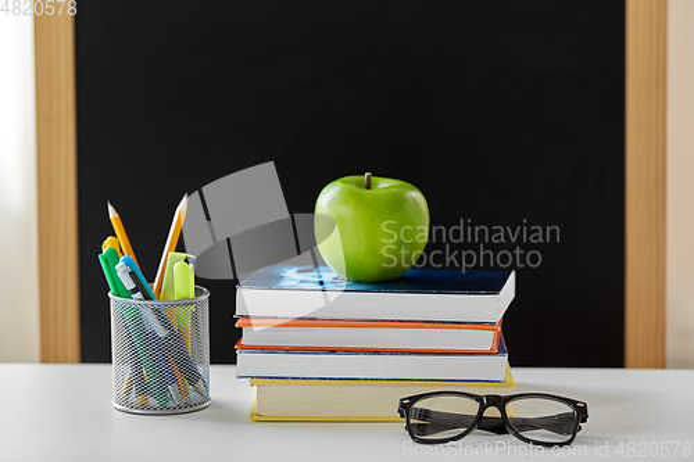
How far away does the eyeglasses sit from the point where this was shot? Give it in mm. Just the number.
754

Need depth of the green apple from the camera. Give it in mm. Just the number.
799

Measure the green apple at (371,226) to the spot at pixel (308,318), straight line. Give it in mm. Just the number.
84

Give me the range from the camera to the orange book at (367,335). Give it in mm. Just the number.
787

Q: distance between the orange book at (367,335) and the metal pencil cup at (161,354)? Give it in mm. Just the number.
154

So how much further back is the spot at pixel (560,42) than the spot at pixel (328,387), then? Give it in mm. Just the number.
275

